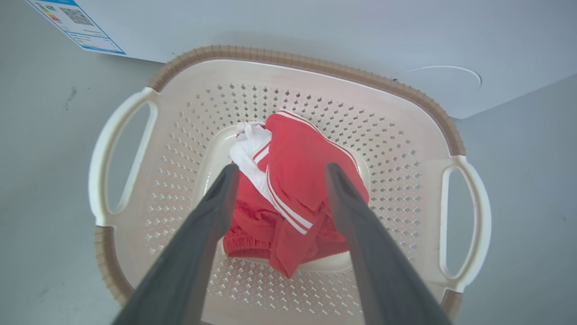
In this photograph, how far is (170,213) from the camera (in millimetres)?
258

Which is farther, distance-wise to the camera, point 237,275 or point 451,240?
point 451,240

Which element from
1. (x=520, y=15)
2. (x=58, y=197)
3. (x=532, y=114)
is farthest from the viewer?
(x=532, y=114)

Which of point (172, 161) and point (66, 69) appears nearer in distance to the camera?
point (172, 161)

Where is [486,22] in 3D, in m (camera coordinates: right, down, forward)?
(0.168, -0.111, 0.176)

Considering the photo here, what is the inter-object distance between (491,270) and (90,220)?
24.14 inches

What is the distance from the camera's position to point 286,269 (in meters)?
0.232

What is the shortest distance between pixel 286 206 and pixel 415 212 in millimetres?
142

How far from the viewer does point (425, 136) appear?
22.6cm

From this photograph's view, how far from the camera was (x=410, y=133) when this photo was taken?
0.239 meters

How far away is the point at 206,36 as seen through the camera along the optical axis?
257mm

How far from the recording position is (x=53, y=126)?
1.066 feet

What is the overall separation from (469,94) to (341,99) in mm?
177

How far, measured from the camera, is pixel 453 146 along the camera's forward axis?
203 millimetres

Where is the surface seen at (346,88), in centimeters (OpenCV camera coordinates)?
(6.1, -6.9, 22.8)

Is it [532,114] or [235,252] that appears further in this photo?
[532,114]

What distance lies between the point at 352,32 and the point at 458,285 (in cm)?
24.2

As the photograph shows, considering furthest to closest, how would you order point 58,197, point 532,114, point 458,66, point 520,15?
1. point 532,114
2. point 58,197
3. point 458,66
4. point 520,15

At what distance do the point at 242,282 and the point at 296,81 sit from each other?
8.95 inches

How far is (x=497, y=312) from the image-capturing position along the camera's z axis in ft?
1.042

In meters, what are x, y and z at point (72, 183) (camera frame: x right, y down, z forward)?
(-0.316, 0.042, 0.310)

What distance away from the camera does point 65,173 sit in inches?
12.28

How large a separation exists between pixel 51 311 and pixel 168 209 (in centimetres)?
23.9
